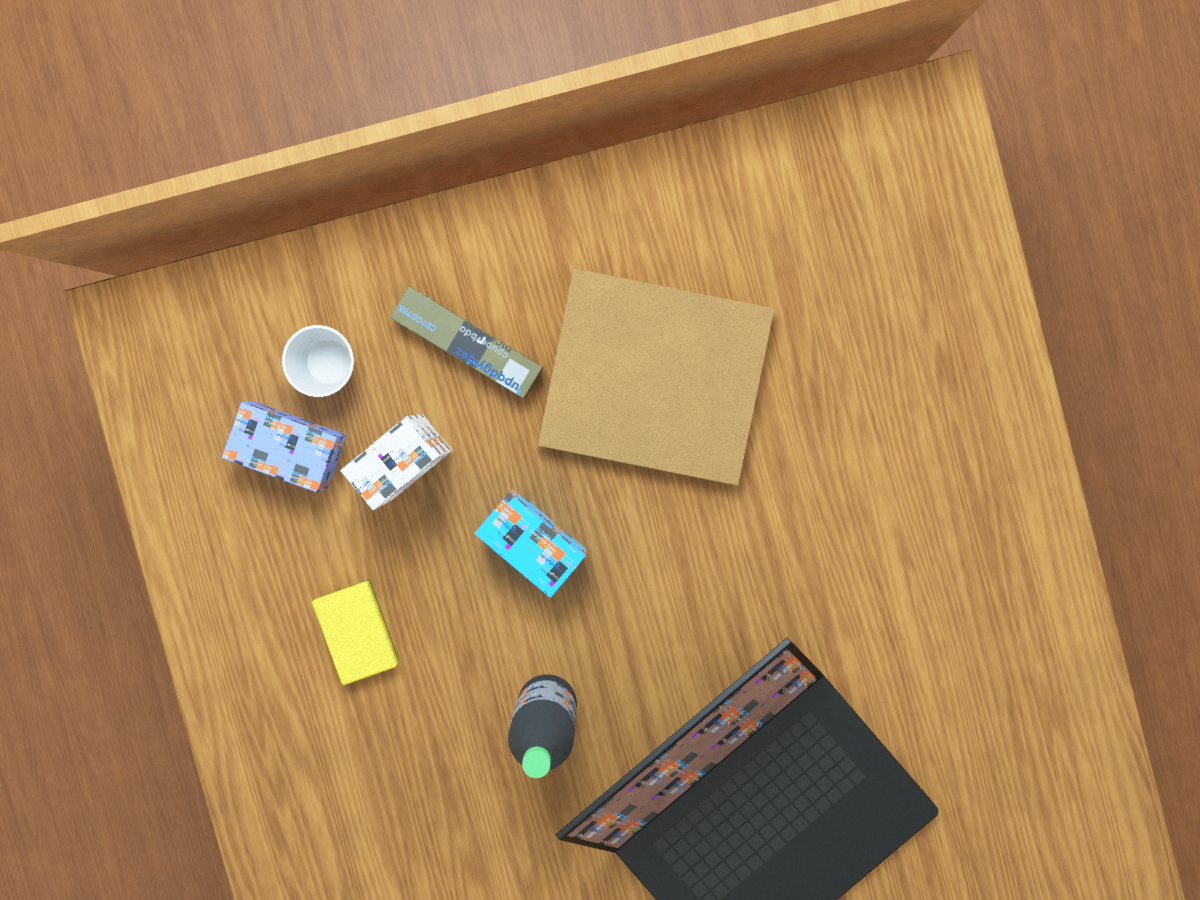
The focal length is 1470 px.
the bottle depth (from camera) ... 1.66 m
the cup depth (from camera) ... 1.86 m
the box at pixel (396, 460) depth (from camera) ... 1.71 m
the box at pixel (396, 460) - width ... 0.06 m
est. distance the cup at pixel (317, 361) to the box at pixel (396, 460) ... 0.23 m
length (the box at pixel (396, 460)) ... 0.12 m
